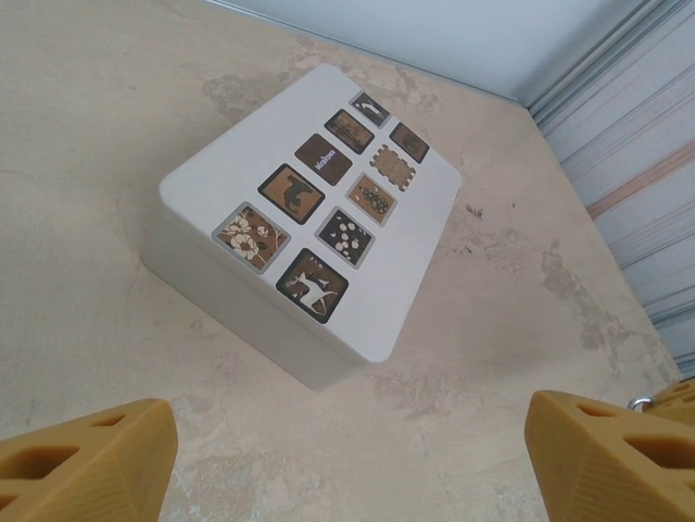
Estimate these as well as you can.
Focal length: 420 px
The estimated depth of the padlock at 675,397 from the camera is 27.0 centimetres.
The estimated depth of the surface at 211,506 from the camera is 25.6 centimetres.
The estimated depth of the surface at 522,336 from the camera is 48.6 centimetres.
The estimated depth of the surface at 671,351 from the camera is 69.8 centimetres.
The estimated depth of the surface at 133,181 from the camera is 33.7 centimetres.
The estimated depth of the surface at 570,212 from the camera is 71.3 centimetres.
